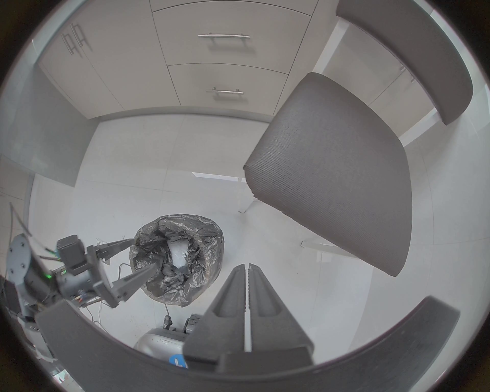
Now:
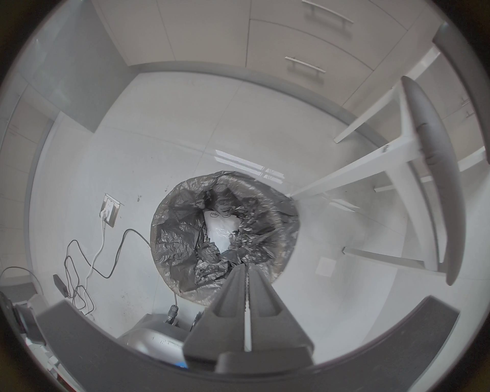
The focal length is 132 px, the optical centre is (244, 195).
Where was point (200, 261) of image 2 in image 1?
[165, 277]
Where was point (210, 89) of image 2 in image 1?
[159, 130]
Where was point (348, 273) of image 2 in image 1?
[315, 262]
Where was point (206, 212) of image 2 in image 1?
[168, 241]
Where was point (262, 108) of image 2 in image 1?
[203, 138]
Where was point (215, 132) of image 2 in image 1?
[168, 170]
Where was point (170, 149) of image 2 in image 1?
[137, 193]
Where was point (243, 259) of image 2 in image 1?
[192, 270]
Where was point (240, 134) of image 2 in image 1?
[187, 167]
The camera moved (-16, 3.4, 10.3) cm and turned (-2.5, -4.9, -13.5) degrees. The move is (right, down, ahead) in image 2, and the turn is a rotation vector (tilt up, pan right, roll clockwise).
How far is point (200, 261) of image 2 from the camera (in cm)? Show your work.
Same point in image 1: (165, 277)
Lens distortion: too large to triangulate
Depth ≈ 24.1 cm
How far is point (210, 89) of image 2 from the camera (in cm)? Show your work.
Same point in image 1: (159, 130)
Lens distortion: too large to triangulate
Depth ≈ 53.1 cm
